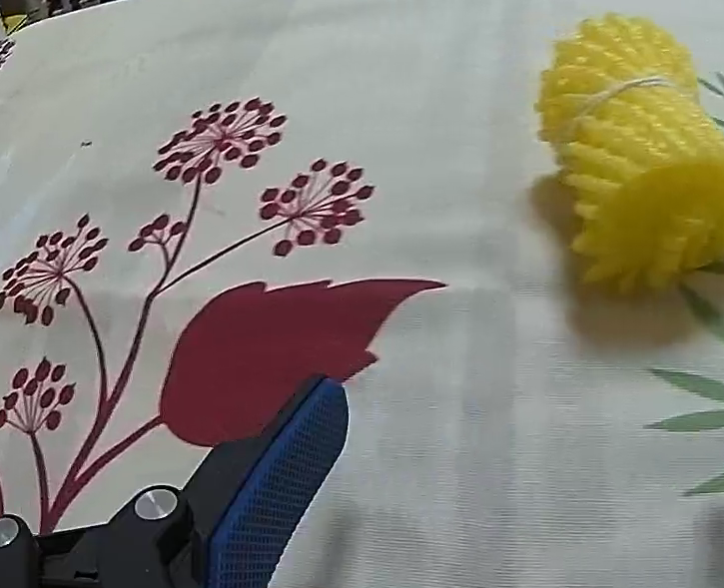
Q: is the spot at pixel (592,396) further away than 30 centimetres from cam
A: No.
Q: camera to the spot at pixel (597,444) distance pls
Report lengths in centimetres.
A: About 13 centimetres.
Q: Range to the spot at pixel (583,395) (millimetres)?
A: About 139 millimetres.
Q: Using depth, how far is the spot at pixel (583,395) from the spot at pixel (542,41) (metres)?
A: About 0.16 metres.
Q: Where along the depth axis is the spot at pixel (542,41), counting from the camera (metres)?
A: About 0.23 metres.
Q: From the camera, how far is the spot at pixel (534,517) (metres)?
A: About 0.12 metres.
